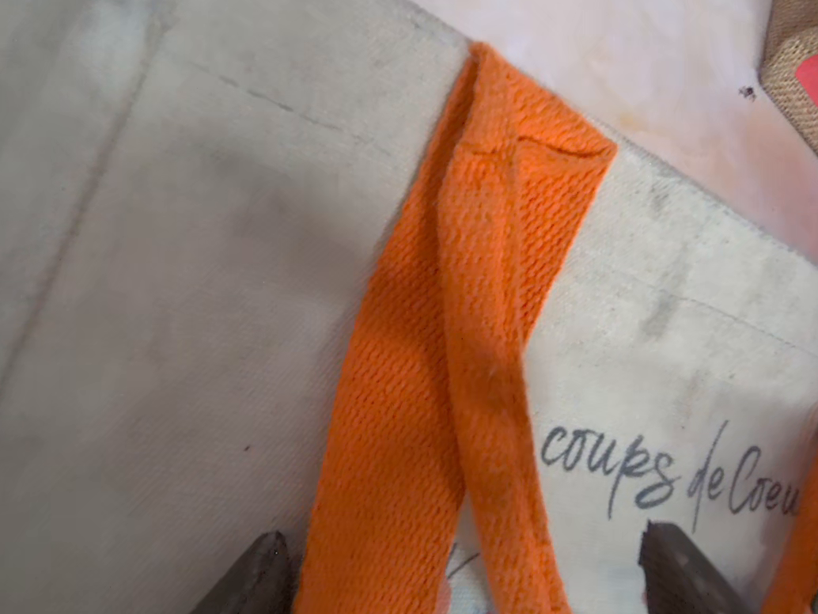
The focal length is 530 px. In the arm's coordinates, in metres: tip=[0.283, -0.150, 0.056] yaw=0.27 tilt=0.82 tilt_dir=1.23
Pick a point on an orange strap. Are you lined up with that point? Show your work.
Orange strap: pixel (432, 438)
Spot straight below the gripper: (423, 539)
Offset right in the picture: about 0.002 m
Offset up in the picture: about 0.018 m
Picture right, in the arm's axes = (cos(yaw), sin(yaw)) = (cos(0.27), sin(0.27)) = (0.964, 0.267)
Picture up, in the arm's axes = (-sin(yaw), cos(yaw)) = (-0.267, 0.964)
Move = offset right * picture right + offset up * picture up = 0.002 * (0.964, 0.267) + 0.018 * (-0.267, 0.964) = (-0.003, 0.018) m
Goal = tip + move = (0.283, -0.150) + (-0.003, 0.018) = (0.280, -0.132) m
Distance to move = sqrt((-0.003)^2 + 0.018^2) = 0.018 m
Lined up (within 0.02 m)? 0.018 < 0.02, so yes
